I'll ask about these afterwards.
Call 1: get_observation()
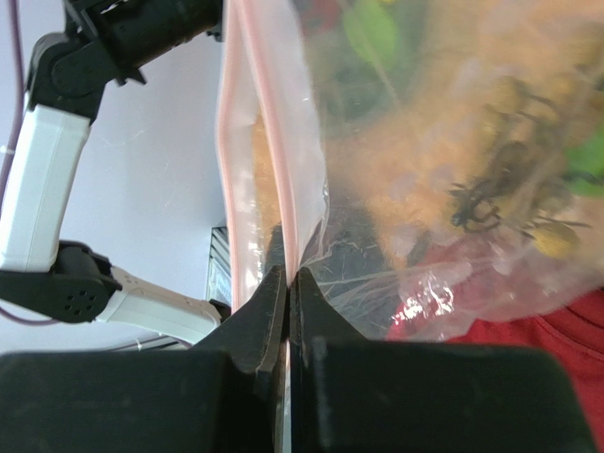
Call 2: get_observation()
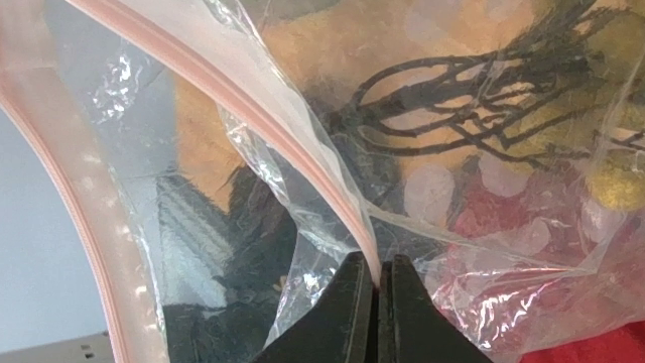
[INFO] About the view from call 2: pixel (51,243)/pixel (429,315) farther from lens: pixel (51,243)
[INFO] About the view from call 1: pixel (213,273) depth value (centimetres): 99
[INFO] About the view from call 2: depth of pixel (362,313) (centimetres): 10
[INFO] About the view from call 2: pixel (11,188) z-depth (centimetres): 83
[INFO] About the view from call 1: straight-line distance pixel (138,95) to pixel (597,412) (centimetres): 77
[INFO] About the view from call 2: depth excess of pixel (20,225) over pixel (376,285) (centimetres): 74
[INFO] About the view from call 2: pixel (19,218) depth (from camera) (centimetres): 86
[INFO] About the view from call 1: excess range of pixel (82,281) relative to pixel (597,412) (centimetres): 15
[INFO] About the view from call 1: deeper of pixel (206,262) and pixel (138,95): pixel (206,262)
